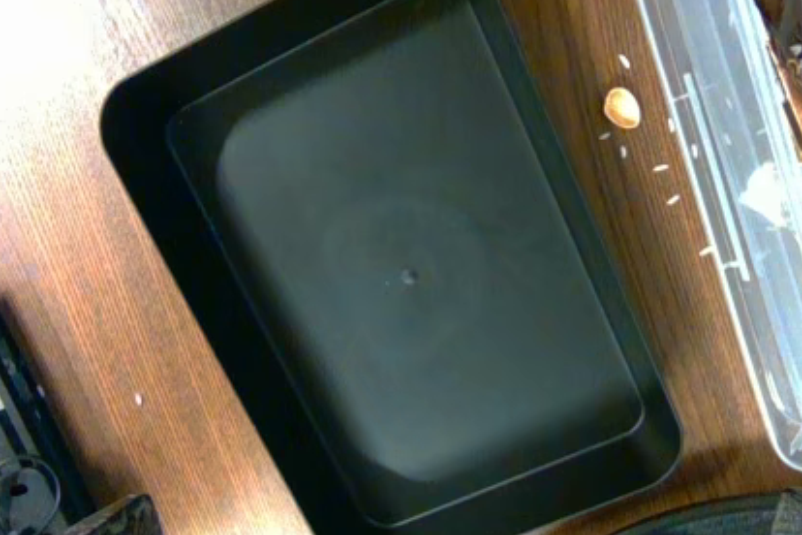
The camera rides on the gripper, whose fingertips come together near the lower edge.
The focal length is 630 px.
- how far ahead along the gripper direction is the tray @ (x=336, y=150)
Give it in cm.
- About 24.5 cm along the axis.
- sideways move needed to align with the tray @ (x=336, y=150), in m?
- For the tray @ (x=336, y=150): 0.068 m left.
